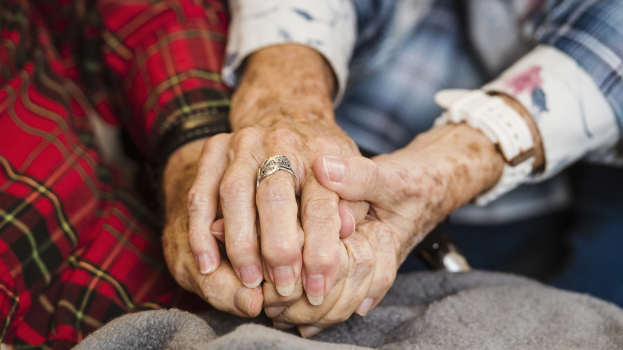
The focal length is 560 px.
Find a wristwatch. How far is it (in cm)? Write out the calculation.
Location: (495, 131)
Edge pixels: (458, 89), (525, 180)
Apparent size = √((525 - 458)² + (180 - 89)²) = 113 px
True size ≈ 7.9 cm
Distance = focal length · true size / apparent size = 560 · 7.9 / 113 = 39.2 cm
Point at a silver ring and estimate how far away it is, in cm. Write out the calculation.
Location: (274, 167)
Edge pixels: (257, 171), (291, 166)
Apparent size = √((291 - 257)² + (171 - 166)²) = 34 px
True size ≈ 1.9 cm
Distance = focal length · true size / apparent size = 560 · 1.9 / 34 = 31.3 cm
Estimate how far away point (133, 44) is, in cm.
45.7
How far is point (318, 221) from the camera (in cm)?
29.5
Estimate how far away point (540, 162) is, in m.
0.406
